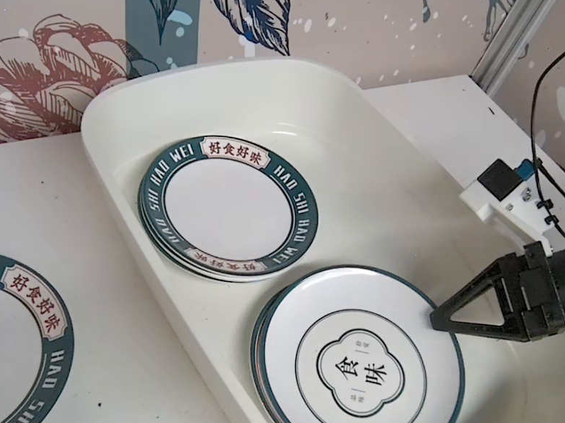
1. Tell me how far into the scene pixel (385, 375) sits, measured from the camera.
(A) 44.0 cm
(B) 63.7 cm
A
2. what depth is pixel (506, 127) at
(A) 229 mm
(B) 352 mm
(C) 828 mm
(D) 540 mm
C
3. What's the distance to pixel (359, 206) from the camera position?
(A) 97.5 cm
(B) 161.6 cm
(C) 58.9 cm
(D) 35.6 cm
C
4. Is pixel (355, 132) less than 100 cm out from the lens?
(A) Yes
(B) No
A
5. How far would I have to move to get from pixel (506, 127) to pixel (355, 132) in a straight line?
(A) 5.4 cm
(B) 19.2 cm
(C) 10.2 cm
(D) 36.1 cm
D
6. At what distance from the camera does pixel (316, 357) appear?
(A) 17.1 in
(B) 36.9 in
A
